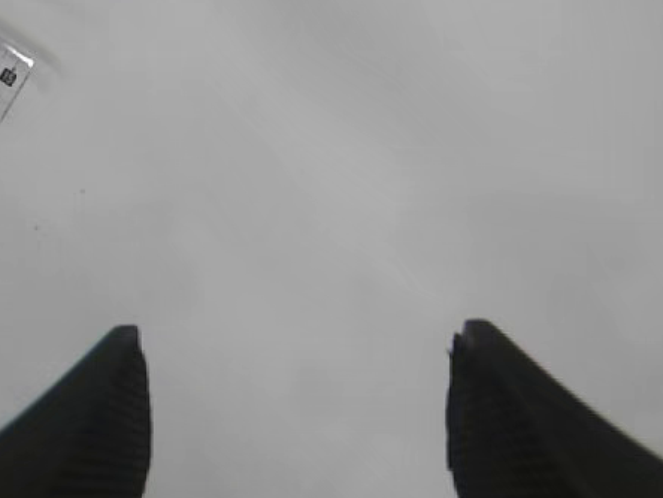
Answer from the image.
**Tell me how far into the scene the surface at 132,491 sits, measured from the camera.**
About 108 mm

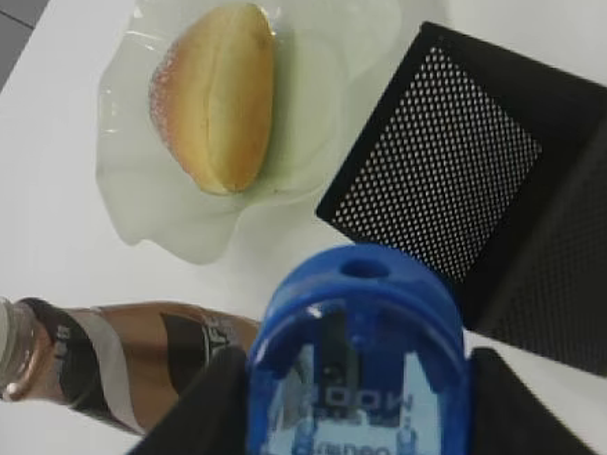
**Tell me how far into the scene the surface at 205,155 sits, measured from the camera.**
About 363 mm

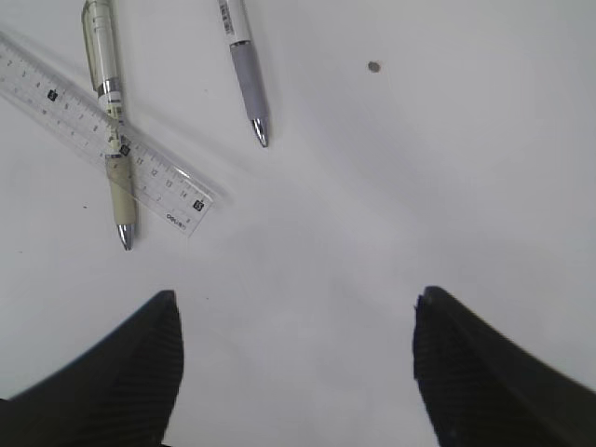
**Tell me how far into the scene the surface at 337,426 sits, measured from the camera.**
About 287 mm

